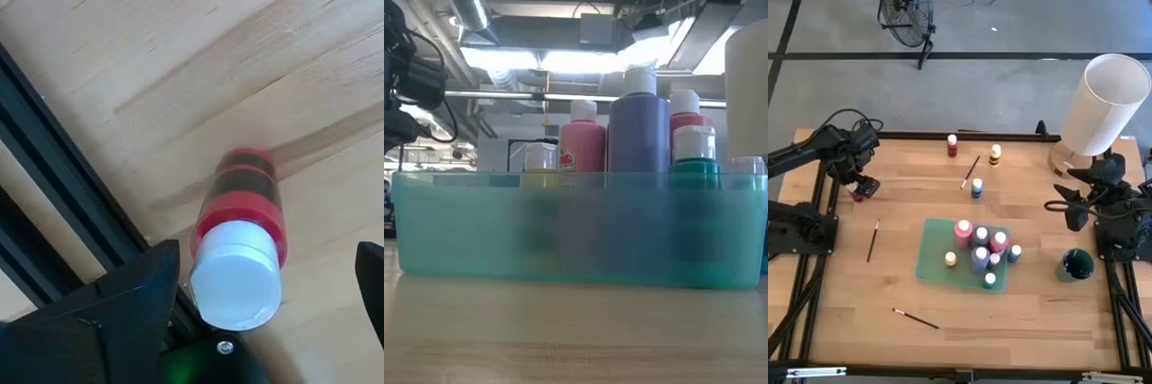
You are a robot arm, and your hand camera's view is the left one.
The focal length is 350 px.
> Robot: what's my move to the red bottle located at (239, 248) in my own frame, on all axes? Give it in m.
left 0.009 meters, then up 0.007 meters, then back 0.008 meters
